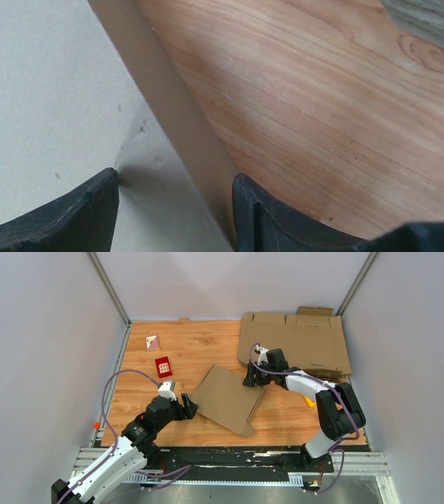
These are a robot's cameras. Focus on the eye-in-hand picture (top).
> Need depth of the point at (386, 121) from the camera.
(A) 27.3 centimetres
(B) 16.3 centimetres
(B)
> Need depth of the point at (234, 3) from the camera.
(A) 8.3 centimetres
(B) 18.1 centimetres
(B)
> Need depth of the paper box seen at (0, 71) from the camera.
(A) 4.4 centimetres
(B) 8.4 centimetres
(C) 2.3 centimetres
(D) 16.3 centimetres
(D)
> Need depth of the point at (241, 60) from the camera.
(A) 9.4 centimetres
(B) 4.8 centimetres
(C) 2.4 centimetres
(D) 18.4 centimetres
(D)
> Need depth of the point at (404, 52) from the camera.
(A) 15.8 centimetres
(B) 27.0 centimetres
(A)
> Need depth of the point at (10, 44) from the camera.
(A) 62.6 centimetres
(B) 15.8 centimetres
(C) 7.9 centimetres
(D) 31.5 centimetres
(B)
